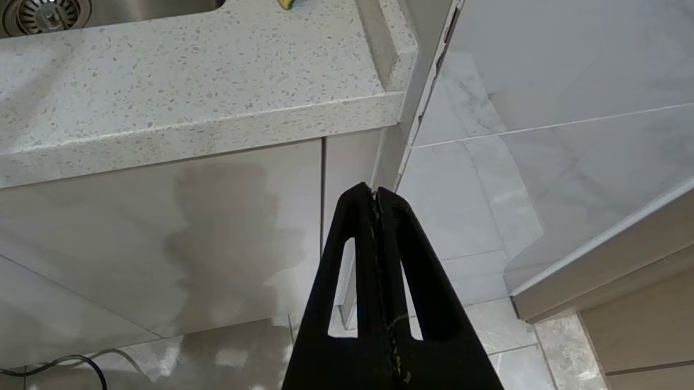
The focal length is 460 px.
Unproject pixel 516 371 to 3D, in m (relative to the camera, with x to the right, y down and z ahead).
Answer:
(0.438, 0.458, 1.171)

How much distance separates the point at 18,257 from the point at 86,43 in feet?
0.97

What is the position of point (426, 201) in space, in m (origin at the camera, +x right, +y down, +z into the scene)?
(0.090, 0.008, 0.524)

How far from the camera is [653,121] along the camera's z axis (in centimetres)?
45.5

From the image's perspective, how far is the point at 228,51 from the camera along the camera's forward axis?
1.128 feet

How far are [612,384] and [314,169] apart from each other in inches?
44.34

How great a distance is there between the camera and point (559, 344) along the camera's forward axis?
1207 mm

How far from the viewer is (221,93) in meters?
0.33

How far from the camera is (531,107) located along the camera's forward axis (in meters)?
0.38

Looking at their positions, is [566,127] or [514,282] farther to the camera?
[514,282]

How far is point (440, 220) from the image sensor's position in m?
0.60

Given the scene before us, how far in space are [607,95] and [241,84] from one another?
298 millimetres

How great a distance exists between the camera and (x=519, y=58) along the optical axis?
1.046ft

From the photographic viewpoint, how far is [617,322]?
1078 mm

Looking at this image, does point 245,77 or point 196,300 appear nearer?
point 245,77

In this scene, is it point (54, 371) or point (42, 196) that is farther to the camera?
point (54, 371)

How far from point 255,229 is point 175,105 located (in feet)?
0.85

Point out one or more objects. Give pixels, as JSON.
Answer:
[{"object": "cable", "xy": [15, 374]}]
